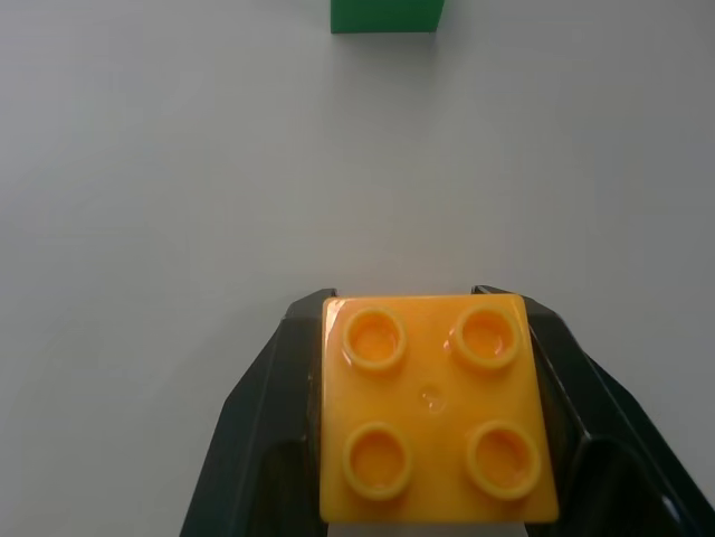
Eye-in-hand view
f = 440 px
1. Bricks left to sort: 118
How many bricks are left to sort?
118 bricks
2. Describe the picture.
A black gripper has an orange-yellow toy brick with four round studs between its fingers, above a plain grey surface with part of a green object at the top edge.
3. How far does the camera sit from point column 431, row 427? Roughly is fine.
Point column 431, row 427 sits about 0.06 metres away.
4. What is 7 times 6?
7 times 6 is 42.
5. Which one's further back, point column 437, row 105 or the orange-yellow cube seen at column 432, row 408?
The more distant is point column 437, row 105.
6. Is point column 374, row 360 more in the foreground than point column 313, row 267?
yes
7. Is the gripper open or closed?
Closed around a toy brick
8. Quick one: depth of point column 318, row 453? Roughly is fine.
Somewhere near 0.06 metres.
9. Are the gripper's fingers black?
Yes, the gripper's fingers are black.
